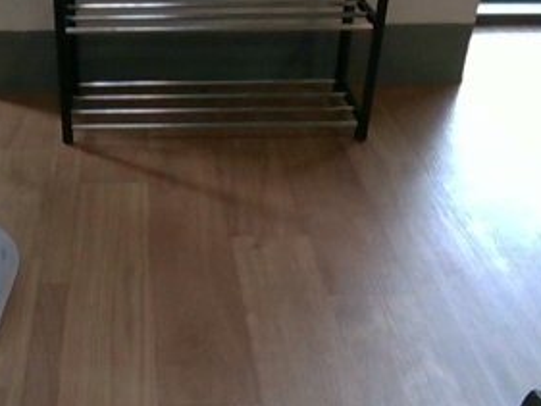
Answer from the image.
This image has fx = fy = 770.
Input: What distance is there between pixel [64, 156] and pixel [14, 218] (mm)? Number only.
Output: 194
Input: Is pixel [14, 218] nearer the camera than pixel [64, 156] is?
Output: Yes
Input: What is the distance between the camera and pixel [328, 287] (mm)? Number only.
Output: 977
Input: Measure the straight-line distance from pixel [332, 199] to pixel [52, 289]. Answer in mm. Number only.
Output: 451
